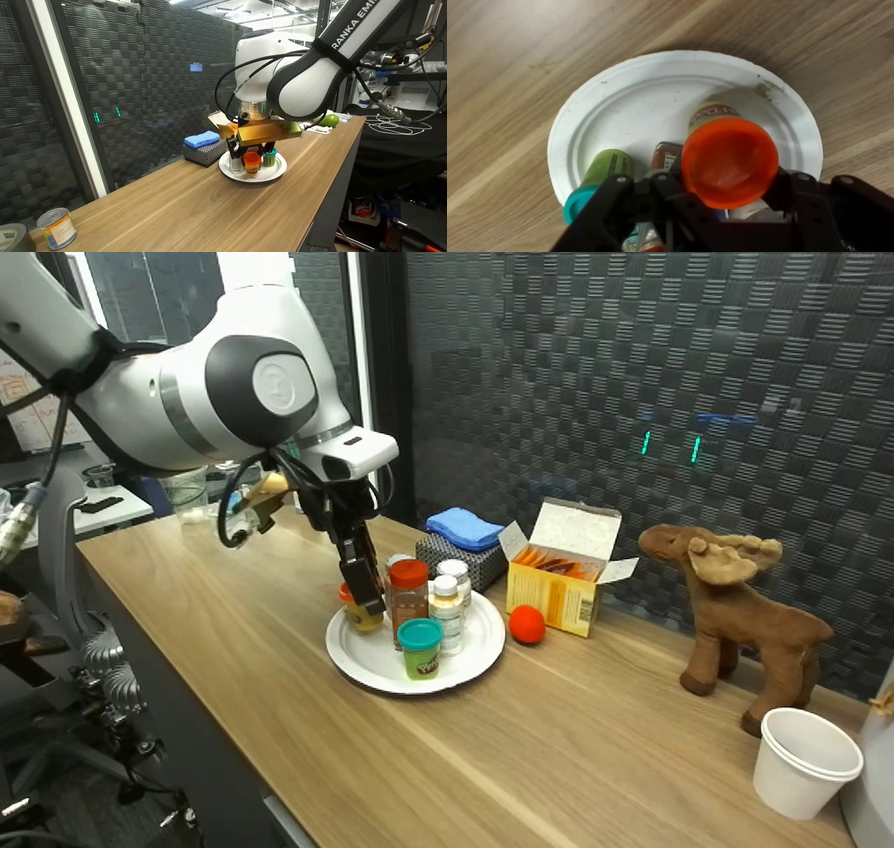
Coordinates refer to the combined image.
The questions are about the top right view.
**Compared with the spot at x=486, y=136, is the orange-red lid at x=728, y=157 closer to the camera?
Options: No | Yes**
Yes

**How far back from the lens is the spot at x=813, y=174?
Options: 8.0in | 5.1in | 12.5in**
8.0in

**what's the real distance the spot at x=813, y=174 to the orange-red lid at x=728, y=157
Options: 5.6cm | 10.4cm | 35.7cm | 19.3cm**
10.4cm

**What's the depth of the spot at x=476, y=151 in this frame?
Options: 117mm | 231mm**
231mm

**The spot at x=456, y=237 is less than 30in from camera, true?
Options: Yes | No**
Yes

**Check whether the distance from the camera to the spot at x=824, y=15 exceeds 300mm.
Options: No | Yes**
No

